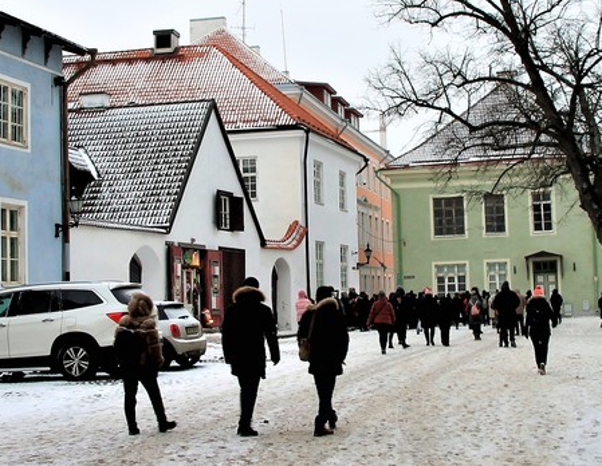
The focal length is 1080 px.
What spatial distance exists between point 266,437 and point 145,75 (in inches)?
1677

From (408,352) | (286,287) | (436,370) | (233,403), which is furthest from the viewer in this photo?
(286,287)

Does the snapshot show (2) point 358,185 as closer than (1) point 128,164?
No

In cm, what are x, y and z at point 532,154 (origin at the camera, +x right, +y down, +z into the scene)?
(758, -256, 3465)

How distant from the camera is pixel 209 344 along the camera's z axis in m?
30.2

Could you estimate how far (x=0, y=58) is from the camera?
25.3 meters

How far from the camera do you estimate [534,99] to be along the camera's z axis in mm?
34947

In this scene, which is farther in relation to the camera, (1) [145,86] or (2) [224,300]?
(1) [145,86]

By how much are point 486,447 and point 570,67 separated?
81.6 feet

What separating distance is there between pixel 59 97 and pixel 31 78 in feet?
4.20

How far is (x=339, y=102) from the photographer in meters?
63.4

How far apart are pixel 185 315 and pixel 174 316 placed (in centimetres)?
36

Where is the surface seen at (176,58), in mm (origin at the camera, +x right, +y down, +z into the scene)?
(-6023, -8513, 52932)

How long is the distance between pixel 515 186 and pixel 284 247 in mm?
9850

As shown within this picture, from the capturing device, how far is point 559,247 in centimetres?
6150

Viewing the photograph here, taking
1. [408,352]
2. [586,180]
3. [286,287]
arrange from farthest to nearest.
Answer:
[286,287] → [586,180] → [408,352]

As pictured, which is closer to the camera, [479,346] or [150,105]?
[479,346]

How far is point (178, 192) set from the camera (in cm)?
3253

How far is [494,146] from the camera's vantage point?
34.4 meters

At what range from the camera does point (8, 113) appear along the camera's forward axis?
25.7m

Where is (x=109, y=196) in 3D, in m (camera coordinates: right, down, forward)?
(-5.71, -1.12, 33.03)

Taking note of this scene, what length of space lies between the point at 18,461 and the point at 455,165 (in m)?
26.2

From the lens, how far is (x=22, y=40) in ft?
85.2
